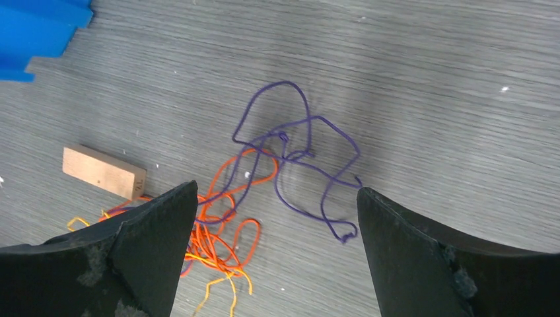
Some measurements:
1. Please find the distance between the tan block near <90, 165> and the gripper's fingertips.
About 184 mm
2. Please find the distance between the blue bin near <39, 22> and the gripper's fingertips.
About 217 mm
